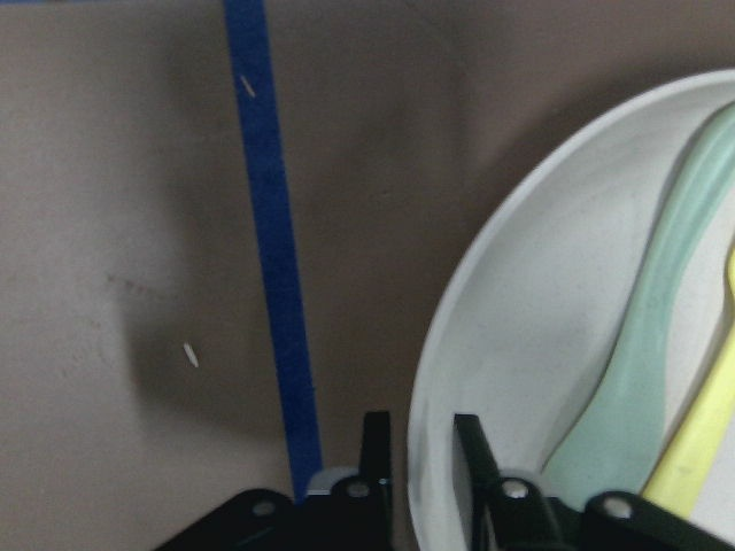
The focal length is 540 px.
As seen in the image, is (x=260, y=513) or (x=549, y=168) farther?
(x=549, y=168)

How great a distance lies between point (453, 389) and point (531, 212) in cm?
5.9

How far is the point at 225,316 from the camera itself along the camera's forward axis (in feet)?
0.52

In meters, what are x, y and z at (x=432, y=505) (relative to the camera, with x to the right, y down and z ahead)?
(0.017, 0.072, 0.167)

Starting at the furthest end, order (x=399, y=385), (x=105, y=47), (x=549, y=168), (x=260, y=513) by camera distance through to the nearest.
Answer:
(x=399, y=385) > (x=549, y=168) > (x=105, y=47) > (x=260, y=513)

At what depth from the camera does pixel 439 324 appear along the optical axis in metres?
0.17

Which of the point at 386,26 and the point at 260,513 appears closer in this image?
the point at 260,513

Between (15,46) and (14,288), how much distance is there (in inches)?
2.40

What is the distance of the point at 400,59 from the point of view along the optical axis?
0.15 m

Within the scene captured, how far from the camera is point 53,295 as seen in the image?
0.475 ft

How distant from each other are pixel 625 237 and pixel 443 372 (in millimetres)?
71

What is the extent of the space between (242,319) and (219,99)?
0.06 metres

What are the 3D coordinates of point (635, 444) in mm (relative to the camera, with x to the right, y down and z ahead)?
(91, 60, 189)

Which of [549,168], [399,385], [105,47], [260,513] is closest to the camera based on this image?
[260,513]

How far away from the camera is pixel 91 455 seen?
0.16m

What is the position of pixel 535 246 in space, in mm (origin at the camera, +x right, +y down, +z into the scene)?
(48, -8, 163)

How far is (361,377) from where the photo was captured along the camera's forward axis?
175 mm

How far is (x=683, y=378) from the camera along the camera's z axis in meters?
0.19

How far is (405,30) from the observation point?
15.1cm

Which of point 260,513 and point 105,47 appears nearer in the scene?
point 260,513

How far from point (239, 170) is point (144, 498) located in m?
0.10

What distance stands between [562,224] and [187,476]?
0.458ft

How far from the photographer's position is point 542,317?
170mm
